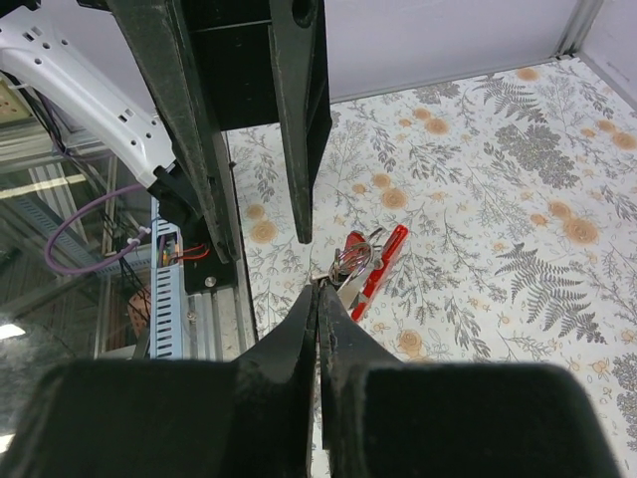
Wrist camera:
Operator: How far away does pixel column 235, row 354 sit from the point where this was shot? (Unit: cm)
Robot: Approx. 47.4 cm
Operator: How far away does pixel column 78, row 148 sit from the point where this was shot? (Unit: cm)
Robot: Approx. 70.0 cm
Operator: How far away does pixel column 60, row 162 sit from the point where this was shot? (Unit: cm)
Robot: Approx. 70.6 cm
Operator: How far away does pixel column 112, row 109 sit from the point where this was shot? (Unit: cm)
Robot: Approx. 40.7 cm
Operator: How far away does pixel column 410, row 87 sit from the point where this was shot? (Unit: cm)
Robot: Approx. 77.7 cm
Operator: How far away does pixel column 114, row 122 sit from the point where this was shot? (Unit: cm)
Robot: Approx. 40.8 cm
Operator: Work out how far pixel column 262, row 270 is from the camera's viewpoint. (Unit: cm)
Robot: Approx. 53.6 cm
